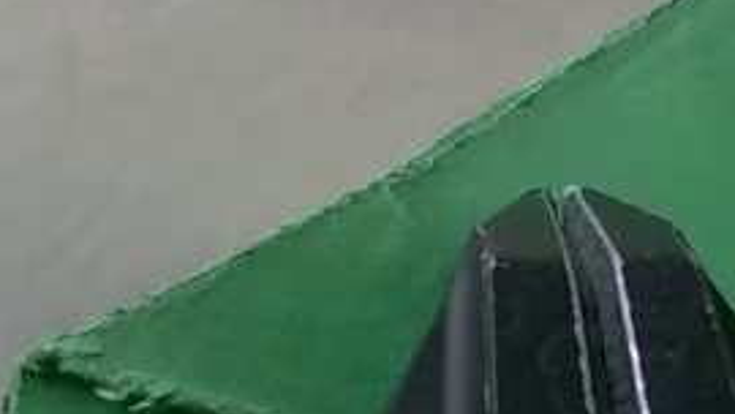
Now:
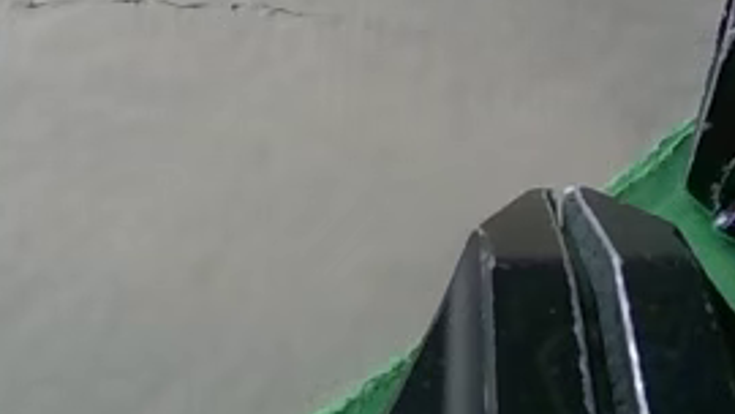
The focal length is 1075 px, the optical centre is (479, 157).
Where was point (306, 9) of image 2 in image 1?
out of view
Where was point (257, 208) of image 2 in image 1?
out of view
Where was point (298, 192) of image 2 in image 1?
out of view
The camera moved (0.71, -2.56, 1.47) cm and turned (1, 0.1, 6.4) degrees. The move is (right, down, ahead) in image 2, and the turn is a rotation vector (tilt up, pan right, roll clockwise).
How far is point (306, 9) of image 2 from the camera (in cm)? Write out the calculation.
Same point in image 1: out of view, so can't triangulate
Estimated depth ≈ 11.9 cm
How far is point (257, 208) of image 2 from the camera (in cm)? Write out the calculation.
Same point in image 1: out of view, so can't triangulate
Estimated depth ≈ 10.6 cm
